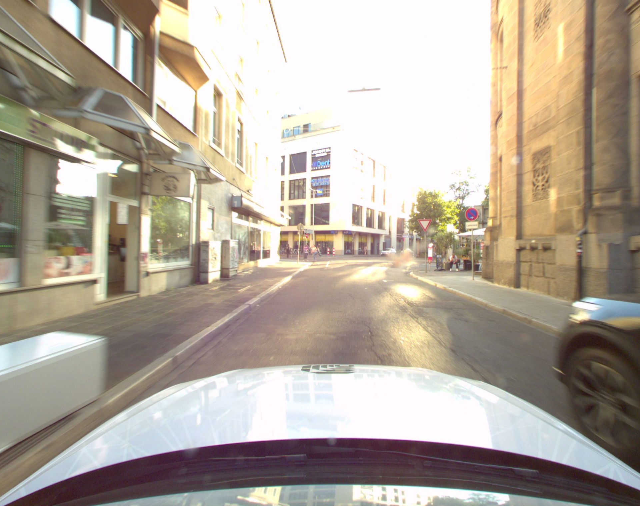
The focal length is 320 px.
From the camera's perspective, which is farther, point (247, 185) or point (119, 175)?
point (247, 185)

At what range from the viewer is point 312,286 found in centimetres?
1232

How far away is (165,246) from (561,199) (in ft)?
40.7

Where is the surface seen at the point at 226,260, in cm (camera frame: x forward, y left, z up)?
(1390, 400, -29)

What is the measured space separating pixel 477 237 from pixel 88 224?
25239 mm

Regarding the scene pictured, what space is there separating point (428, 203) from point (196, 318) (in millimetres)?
43073

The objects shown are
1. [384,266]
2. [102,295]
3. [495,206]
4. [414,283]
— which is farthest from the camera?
[384,266]

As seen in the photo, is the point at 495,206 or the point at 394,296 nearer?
the point at 394,296

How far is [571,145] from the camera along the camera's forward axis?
28.1ft

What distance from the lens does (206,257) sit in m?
11.4

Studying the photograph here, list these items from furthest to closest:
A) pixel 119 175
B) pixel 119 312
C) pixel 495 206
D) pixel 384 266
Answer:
1. pixel 384 266
2. pixel 495 206
3. pixel 119 175
4. pixel 119 312

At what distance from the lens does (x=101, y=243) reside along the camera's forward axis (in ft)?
22.6

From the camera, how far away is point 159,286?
908 centimetres

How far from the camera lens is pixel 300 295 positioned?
9906 millimetres

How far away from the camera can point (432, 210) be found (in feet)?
145

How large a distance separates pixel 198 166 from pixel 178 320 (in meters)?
4.66

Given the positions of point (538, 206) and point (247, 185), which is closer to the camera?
point (538, 206)

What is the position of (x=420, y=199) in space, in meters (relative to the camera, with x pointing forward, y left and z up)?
(44.98, -14.14, 7.42)

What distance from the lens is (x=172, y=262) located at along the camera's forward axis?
9.82m

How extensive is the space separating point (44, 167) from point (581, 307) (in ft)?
24.8

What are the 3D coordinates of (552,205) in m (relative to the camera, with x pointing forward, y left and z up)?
(9.65, -7.03, 1.41)

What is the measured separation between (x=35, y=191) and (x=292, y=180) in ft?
168

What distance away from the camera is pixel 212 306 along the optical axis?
7.45 meters
